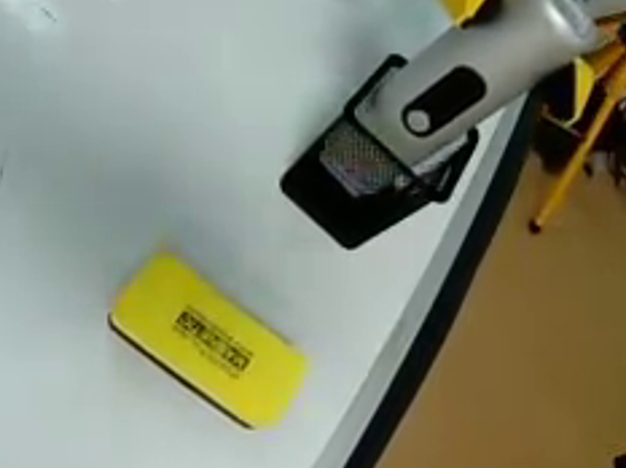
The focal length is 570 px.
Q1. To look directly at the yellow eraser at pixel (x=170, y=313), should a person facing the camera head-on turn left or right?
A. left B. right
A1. B

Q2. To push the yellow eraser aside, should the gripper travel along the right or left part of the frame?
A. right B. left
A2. B

